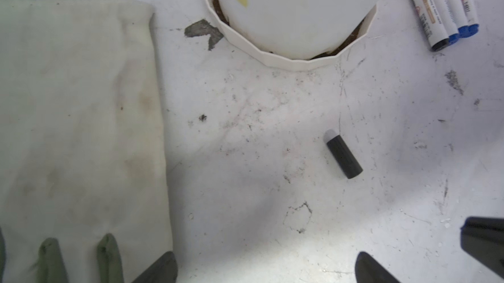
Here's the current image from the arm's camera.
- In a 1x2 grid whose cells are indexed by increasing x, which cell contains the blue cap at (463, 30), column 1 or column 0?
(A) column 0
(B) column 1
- (B)
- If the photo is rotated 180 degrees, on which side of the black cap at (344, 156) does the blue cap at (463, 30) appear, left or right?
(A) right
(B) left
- (B)
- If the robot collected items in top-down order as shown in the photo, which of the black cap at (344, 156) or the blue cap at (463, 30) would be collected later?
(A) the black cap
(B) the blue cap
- (A)
